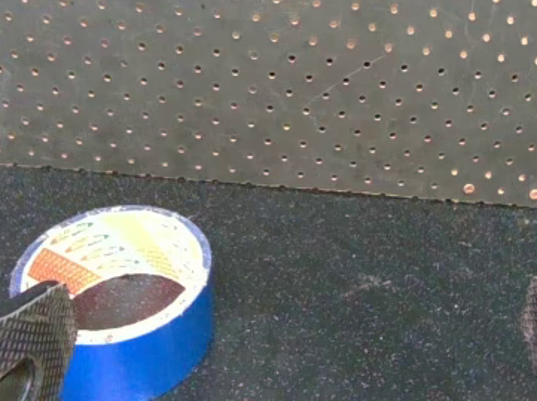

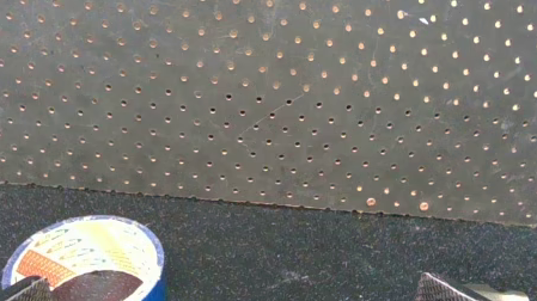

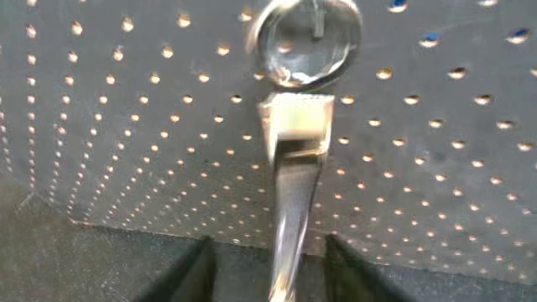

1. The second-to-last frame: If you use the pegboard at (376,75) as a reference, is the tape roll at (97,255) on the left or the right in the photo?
left
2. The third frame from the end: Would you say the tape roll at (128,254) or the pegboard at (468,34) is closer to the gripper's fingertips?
tape roll
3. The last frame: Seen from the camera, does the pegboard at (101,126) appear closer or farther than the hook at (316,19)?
farther
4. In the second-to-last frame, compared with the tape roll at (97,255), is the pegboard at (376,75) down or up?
up
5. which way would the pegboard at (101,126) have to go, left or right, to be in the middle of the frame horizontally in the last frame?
right
